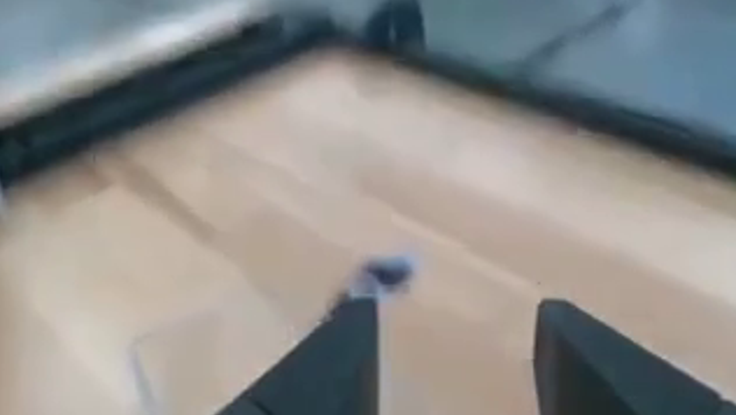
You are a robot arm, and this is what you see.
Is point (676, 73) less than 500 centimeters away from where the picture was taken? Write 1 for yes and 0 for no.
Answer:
1
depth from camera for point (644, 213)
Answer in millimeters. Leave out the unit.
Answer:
447
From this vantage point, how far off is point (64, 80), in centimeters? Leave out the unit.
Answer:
66.5
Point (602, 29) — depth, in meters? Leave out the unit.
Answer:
3.062
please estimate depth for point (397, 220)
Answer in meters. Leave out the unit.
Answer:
0.471
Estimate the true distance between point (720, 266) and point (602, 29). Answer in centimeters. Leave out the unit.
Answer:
287.3
